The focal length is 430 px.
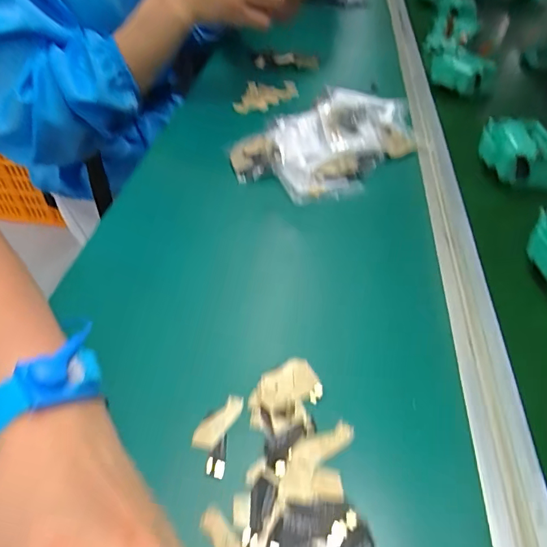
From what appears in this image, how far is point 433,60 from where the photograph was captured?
2.159 feet

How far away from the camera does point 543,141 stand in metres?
0.445

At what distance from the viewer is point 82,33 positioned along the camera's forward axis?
528 mm

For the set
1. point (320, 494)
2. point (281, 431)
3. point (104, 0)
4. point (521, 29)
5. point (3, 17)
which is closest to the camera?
point (320, 494)

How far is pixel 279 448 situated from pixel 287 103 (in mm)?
470

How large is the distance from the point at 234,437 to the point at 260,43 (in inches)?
26.58

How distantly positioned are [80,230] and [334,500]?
68.7cm

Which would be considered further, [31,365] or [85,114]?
[85,114]

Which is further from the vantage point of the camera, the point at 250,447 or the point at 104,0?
the point at 104,0

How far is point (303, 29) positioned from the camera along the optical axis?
2.211 ft

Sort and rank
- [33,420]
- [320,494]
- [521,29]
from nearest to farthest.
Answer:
[33,420] → [320,494] → [521,29]

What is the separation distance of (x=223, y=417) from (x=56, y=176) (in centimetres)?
52.8

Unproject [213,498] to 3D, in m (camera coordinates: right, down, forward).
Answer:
(-0.033, 0.123, 0.234)

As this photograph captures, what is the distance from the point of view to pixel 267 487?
0.238 metres

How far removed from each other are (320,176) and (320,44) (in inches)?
14.89

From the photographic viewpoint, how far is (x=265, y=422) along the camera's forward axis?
0.866ft

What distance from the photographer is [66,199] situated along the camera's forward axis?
729 mm

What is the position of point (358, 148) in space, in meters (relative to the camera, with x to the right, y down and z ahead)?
(0.093, -0.136, 0.465)

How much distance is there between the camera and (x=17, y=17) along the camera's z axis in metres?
0.494

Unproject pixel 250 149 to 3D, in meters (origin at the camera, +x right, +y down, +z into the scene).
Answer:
(-0.027, -0.140, 0.484)

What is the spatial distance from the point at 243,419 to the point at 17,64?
499 mm

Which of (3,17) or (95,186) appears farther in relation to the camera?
(95,186)

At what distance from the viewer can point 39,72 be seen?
510 mm
